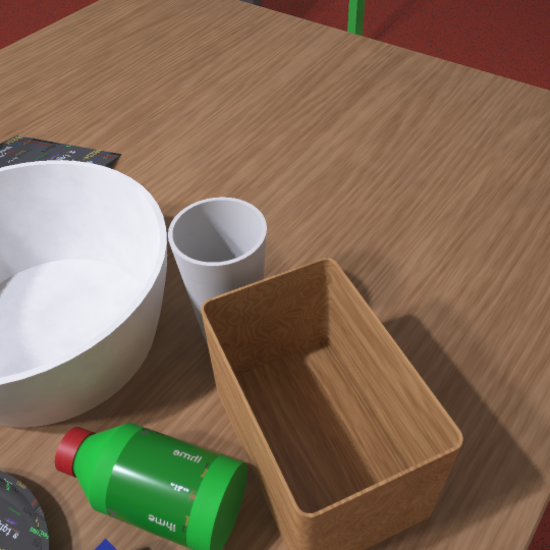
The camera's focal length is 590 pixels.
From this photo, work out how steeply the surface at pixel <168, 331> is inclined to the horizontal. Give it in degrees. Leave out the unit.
0

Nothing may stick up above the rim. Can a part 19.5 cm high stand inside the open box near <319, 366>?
No.

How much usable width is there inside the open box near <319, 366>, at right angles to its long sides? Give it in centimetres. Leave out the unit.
9.4

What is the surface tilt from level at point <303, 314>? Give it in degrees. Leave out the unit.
90

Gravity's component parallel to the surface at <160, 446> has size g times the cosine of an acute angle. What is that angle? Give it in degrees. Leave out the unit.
63

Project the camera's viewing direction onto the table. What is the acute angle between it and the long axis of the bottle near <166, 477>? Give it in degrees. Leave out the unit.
68

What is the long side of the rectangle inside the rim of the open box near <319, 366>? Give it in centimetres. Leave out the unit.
14.8

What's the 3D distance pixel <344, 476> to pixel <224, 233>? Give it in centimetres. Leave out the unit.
19.1

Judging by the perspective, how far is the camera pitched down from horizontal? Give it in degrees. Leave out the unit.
48

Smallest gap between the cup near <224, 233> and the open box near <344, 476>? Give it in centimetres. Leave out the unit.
0.9

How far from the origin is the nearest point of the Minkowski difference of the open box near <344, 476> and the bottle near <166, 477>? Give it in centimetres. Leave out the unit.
0.5

